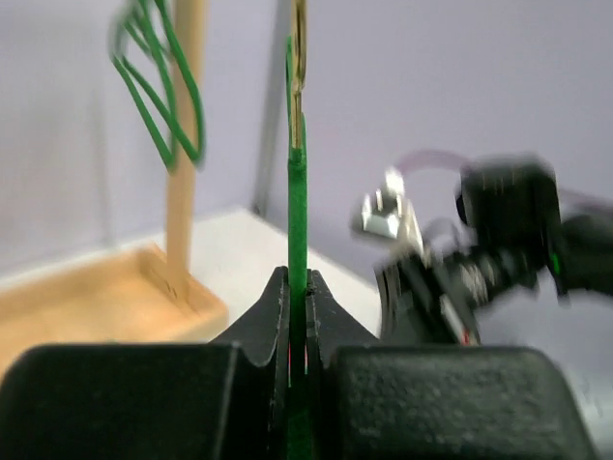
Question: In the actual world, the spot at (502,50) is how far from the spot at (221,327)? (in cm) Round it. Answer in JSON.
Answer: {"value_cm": 65}

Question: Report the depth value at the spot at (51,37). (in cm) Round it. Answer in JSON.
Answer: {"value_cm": 57}

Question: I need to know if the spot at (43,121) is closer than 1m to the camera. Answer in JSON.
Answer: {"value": true}

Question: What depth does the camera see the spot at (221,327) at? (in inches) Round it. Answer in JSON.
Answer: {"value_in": 24}

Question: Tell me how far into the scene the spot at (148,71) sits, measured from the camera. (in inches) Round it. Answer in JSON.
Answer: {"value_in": 27}

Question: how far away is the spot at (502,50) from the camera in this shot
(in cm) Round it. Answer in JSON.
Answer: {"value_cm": 63}

